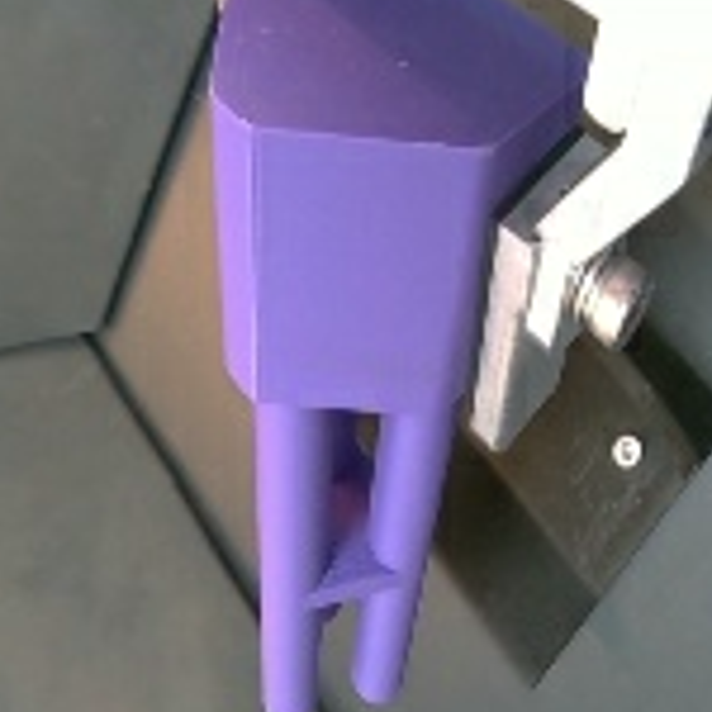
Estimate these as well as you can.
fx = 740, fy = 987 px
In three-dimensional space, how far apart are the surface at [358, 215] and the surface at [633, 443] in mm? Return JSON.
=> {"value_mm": 205}
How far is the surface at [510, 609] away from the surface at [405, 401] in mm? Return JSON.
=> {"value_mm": 188}
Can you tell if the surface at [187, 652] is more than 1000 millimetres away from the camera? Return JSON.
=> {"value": false}
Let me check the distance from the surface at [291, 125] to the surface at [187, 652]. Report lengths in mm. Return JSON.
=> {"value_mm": 339}
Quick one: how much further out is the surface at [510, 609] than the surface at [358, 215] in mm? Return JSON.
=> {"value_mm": 185}
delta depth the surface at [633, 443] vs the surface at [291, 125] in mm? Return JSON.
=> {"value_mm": 176}
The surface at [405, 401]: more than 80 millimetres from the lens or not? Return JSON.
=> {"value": true}
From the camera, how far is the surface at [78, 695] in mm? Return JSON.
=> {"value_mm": 394}
